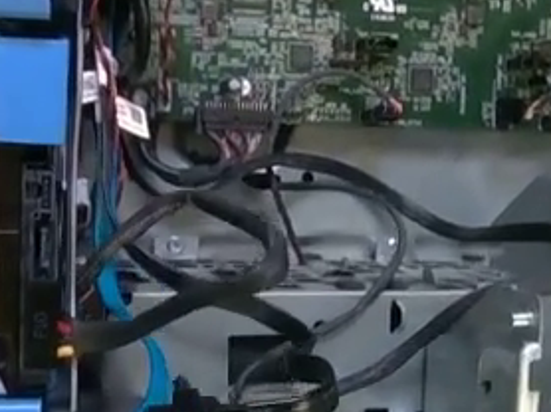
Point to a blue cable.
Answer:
[157,371]

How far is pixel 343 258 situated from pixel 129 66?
0.490ft

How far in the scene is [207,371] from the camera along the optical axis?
0.269m

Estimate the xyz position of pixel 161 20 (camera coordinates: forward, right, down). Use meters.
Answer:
(0.334, -0.049, -0.080)

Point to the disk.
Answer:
(30, 238)

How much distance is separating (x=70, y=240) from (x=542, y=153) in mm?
282

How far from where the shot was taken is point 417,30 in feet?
1.237

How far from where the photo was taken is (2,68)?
0.187 meters

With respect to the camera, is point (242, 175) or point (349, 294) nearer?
point (349, 294)

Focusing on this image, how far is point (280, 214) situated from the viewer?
36.6 cm

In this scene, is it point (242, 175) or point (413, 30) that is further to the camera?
point (413, 30)

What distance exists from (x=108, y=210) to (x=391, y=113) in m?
0.149

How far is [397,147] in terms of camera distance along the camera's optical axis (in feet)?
1.285

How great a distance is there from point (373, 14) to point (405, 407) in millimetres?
176

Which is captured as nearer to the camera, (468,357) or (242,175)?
(468,357)

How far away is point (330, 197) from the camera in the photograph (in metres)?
0.381

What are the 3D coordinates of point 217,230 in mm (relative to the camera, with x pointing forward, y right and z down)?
(363, -27, 11)

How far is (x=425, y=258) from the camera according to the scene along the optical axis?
0.379m

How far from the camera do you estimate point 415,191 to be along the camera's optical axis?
1.300 ft
